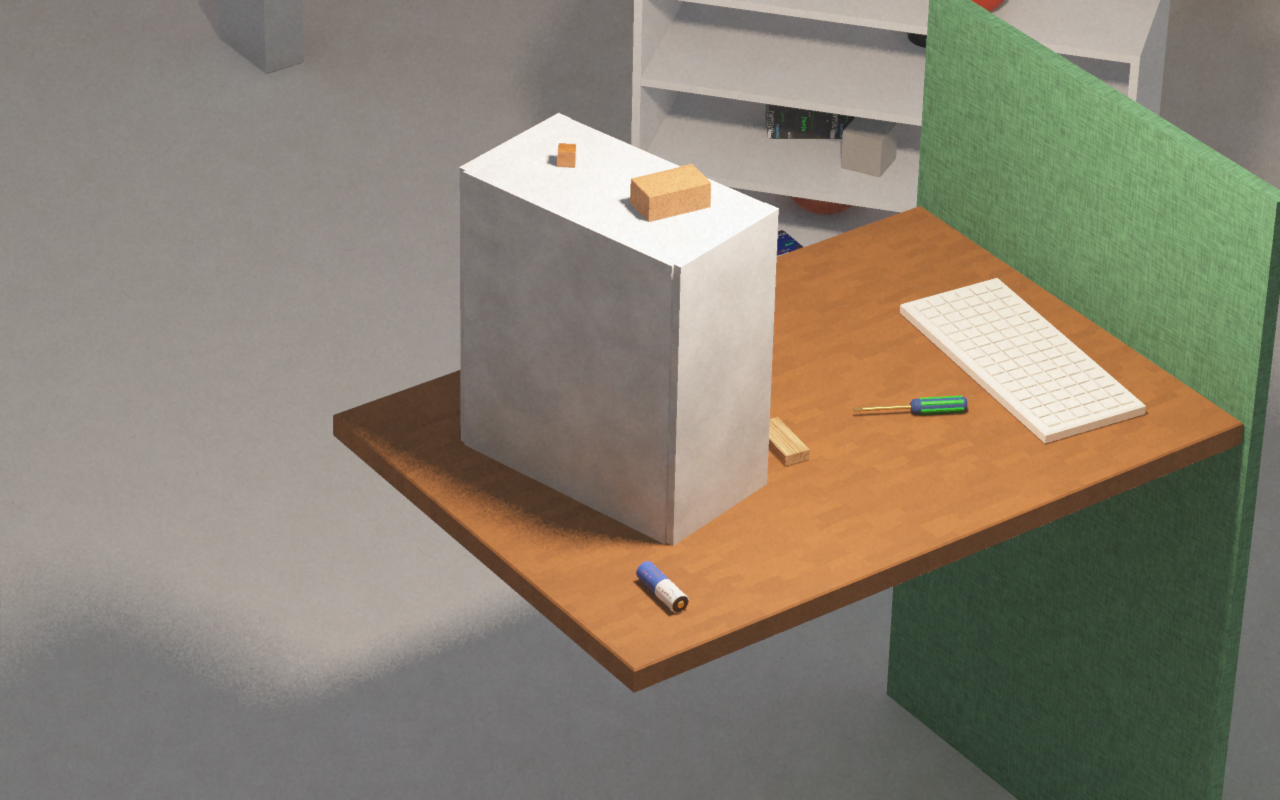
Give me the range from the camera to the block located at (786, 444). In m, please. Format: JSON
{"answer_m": 4.67}

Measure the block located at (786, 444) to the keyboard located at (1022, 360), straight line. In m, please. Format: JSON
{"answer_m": 0.32}

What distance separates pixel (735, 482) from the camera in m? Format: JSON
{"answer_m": 4.58}

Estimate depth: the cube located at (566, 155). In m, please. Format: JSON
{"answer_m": 4.50}

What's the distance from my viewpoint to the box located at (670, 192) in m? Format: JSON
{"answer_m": 4.42}

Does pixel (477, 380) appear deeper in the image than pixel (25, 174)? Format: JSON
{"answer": false}

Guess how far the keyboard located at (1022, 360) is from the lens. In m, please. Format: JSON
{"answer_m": 4.82}

